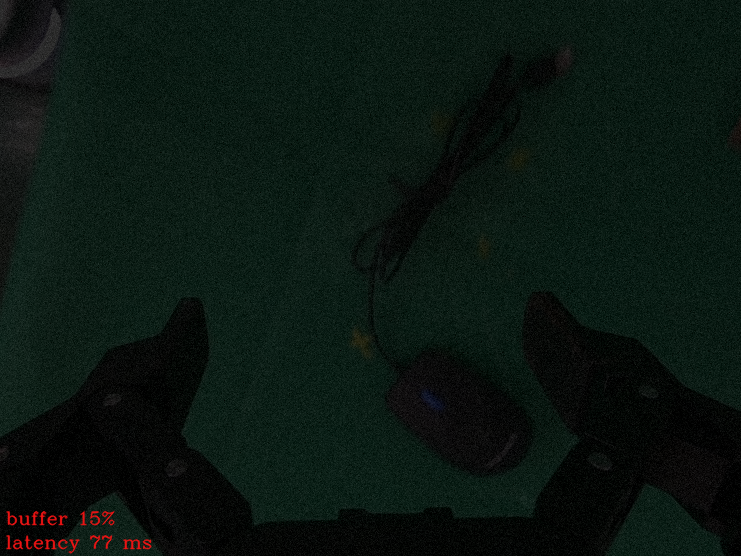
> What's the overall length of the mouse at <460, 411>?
10.1 centimeters
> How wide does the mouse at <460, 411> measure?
5.6 centimeters
